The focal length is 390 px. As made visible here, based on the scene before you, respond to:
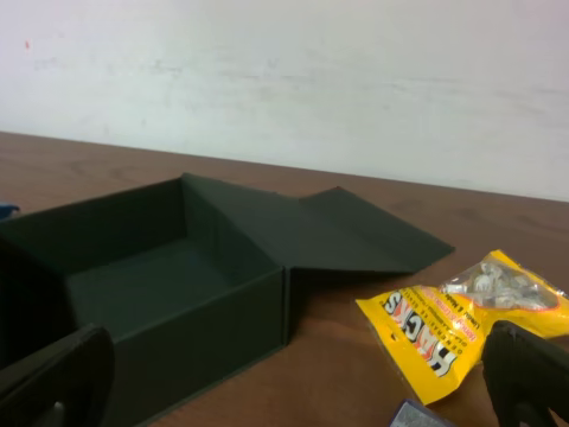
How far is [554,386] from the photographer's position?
0.069 meters

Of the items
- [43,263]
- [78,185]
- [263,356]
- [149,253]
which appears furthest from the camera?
[78,185]

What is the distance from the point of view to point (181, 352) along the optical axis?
25.0 centimetres

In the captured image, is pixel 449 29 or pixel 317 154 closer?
pixel 449 29

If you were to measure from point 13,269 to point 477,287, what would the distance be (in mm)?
392

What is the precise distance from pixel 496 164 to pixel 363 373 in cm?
39.5

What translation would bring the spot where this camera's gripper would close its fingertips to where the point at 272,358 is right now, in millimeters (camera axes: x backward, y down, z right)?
(-210, 80, -12)

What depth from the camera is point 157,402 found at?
0.256m

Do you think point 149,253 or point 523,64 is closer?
point 149,253

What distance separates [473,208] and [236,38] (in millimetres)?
417

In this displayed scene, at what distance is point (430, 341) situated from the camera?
283mm

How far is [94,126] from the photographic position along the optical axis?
0.733 metres

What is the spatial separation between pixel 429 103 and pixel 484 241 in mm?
202

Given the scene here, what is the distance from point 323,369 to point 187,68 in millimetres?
509

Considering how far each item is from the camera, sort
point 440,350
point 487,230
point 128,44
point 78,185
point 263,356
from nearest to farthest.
point 440,350
point 263,356
point 487,230
point 78,185
point 128,44

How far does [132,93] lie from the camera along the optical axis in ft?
2.202

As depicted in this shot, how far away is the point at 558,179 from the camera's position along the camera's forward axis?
1.714 ft

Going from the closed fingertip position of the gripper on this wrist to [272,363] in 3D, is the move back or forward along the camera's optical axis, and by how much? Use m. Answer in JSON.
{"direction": "forward", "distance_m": 0.205}

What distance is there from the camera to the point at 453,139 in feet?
1.760

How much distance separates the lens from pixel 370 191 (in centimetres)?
55.5

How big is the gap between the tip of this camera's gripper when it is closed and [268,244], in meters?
0.214

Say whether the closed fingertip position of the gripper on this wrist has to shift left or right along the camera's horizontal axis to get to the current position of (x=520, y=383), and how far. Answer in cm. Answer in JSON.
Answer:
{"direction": "right", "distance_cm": 4.7}

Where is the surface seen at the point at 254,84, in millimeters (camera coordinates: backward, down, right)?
(-591, -197, -46)

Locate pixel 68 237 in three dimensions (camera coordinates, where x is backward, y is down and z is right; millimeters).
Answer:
(-364, 23, -202)

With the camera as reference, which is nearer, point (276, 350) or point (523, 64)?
point (276, 350)

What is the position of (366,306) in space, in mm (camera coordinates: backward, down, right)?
(-343, 83, 74)
